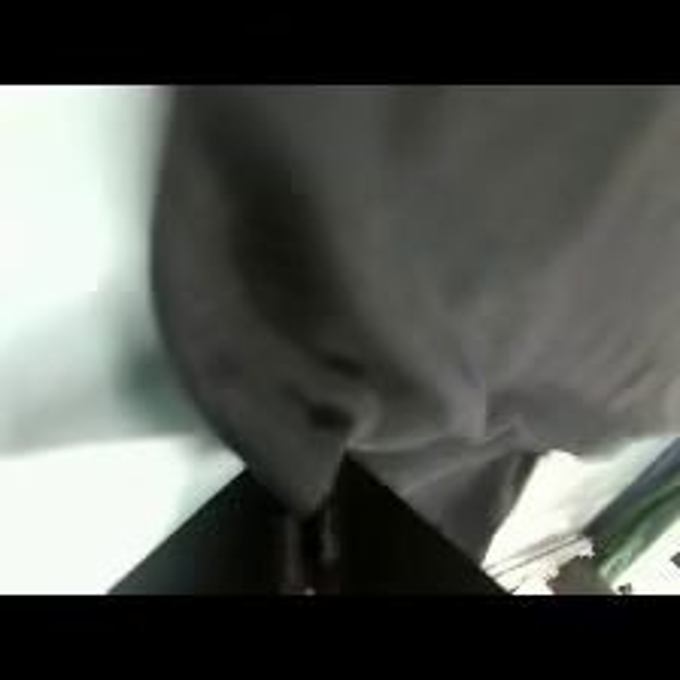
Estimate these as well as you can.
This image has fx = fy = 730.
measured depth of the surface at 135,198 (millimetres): 113
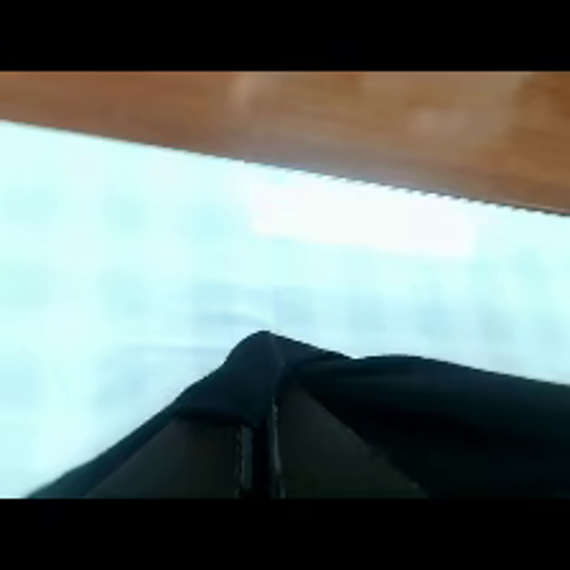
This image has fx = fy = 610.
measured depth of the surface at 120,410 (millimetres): 439
